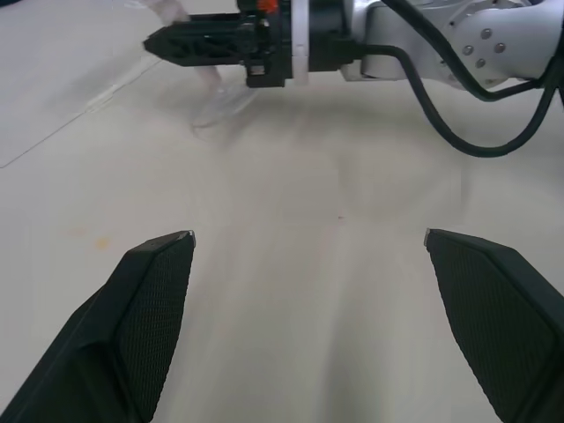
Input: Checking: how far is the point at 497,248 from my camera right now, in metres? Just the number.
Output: 0.078
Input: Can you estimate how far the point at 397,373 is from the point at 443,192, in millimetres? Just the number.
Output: 130
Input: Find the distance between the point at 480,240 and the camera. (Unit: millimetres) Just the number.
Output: 85
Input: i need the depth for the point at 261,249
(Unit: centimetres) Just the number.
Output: 20.7
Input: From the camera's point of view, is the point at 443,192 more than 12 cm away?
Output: Yes.
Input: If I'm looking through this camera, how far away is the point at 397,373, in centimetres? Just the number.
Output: 16.1
